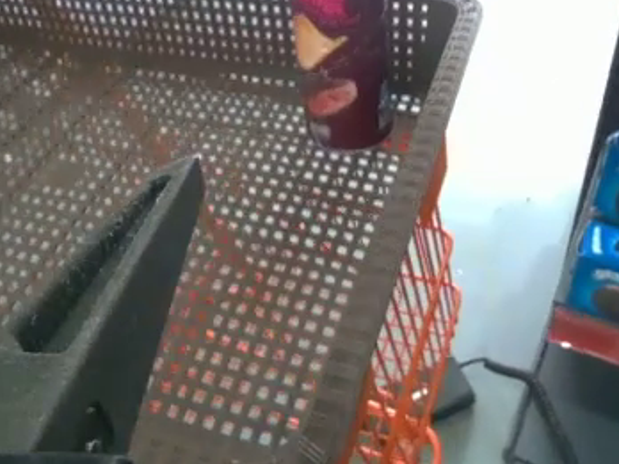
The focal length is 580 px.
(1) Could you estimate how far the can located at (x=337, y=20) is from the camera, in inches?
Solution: 13.0 inches
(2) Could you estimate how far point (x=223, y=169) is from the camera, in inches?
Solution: 17.3 inches
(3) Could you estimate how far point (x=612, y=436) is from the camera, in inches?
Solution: 37.0 inches
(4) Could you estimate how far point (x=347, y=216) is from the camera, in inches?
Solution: 15.4 inches
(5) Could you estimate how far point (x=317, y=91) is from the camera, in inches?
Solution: 14.9 inches
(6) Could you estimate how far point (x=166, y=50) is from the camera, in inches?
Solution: 20.8 inches
